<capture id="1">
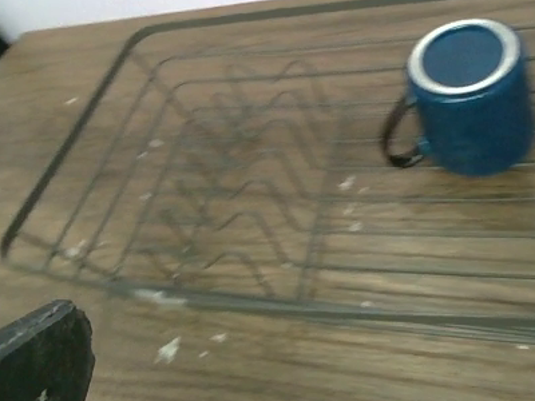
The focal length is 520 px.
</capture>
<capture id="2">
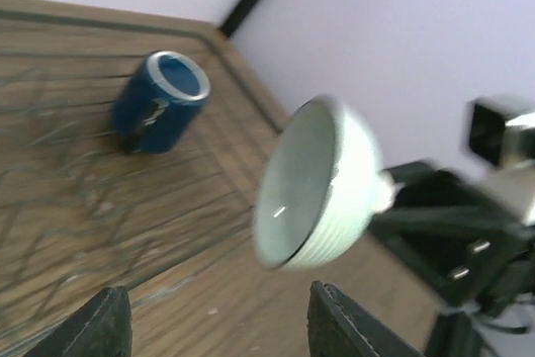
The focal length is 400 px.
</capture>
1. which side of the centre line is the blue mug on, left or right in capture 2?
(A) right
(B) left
(B)
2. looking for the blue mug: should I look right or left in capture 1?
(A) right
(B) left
(A)
